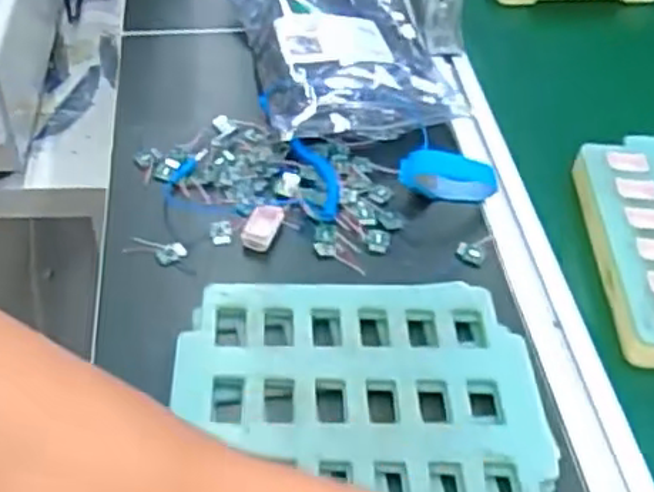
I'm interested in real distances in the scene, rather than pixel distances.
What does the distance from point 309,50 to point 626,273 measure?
12.71 inches

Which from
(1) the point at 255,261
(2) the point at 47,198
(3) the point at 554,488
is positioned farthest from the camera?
(2) the point at 47,198

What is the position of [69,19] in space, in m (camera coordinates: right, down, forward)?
(-0.299, -0.263, 0.902)

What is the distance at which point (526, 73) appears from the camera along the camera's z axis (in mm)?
966

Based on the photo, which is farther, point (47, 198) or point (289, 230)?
point (47, 198)

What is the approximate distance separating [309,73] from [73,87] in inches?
11.87

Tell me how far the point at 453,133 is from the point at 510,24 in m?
0.294

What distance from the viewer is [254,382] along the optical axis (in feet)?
1.712

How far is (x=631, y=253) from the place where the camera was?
24.46 inches

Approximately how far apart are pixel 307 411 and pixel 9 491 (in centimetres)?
30.3

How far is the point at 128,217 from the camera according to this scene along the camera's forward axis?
62.8 cm

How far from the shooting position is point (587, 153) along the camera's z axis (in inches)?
26.91

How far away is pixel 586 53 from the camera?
94.8 cm

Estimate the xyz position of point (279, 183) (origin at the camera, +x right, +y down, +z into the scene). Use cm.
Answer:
(-3.9, -5.2, 65.5)

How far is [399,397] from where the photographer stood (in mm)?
527

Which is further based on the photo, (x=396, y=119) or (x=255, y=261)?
(x=396, y=119)

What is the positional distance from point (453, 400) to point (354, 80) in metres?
0.310

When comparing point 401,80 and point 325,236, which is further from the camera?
point 401,80

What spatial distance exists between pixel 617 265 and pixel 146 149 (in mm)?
378

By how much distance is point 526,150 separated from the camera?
1.027m

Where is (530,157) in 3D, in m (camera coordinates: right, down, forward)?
(0.253, -0.113, 1.030)

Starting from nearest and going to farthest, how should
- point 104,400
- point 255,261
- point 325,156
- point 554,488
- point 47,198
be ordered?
point 104,400, point 554,488, point 255,261, point 325,156, point 47,198

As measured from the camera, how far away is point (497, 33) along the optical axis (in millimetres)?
931
